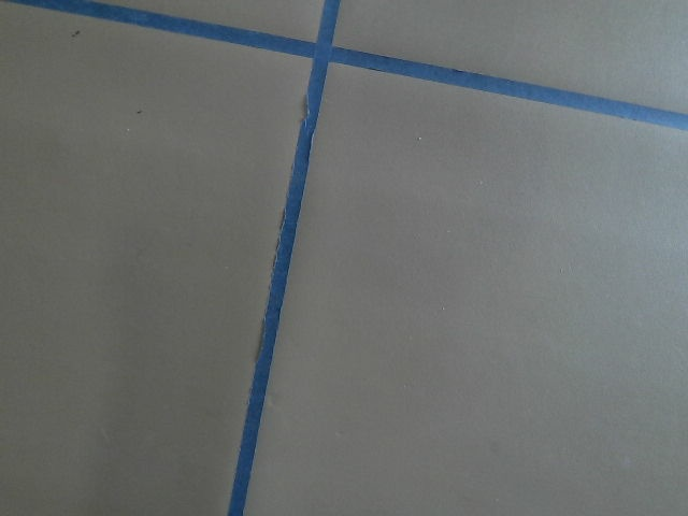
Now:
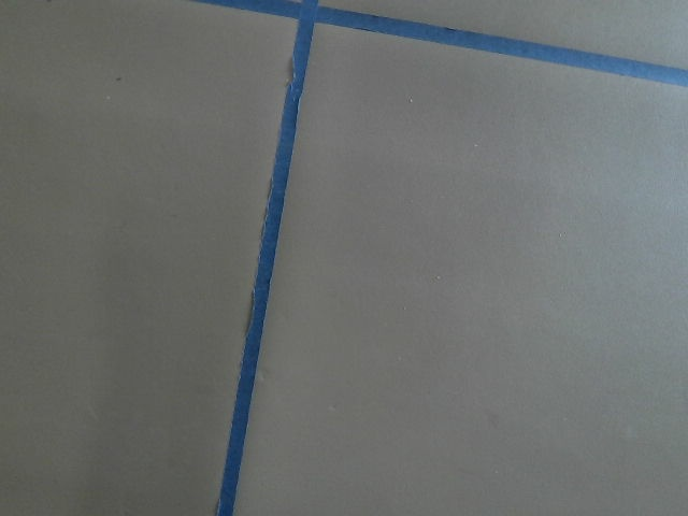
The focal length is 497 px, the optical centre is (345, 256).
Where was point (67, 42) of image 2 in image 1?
[90, 76]
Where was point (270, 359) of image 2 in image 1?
[279, 385]
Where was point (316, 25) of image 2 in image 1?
[330, 64]
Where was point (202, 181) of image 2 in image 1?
[217, 211]
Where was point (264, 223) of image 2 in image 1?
[276, 253]
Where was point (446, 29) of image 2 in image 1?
[455, 71]
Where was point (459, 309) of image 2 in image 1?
[463, 339]
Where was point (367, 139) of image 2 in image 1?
[377, 174]
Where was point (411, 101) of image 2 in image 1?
[420, 139]
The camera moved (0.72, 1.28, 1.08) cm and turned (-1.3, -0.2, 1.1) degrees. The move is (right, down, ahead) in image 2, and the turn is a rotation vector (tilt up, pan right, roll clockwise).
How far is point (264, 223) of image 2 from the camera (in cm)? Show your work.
Match in image 1: (276, 253)
Lens distortion: small
Without the rotation = (276, 253) rotated by (1.3, 0.2, -1.1) degrees = (278, 243)
Parallax in y = 243 - 223 = 20 px
Pixels from centre = 243 - 256 = -13 px
Depth = (focal length * move down - pixels from centre * move ahead) / parallax = (497 * 1.28 - (-13) * 1.08) / 20 = (636.16 - (-14.04)) / 20 = 650.2 / 20 = 32.5 cm
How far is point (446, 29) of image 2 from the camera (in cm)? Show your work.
Match in image 1: (455, 71)
Lens distortion: small
Without the rotation = (455, 71) rotated by (1.3, 0.2, -1.1) degrees = (454, 56)
Parallax in y = 56 - 29 = 27 px
Pixels from centre = 56 - 256 = -200 px
Depth = (focal length * move down - pixels from centre * move ahead) / parallax = (497 * 1.28 - (-200) * 1.08) / 27 = (636.16 - (-216)) / 27 = 852.16 / 27 = 31.6 cm
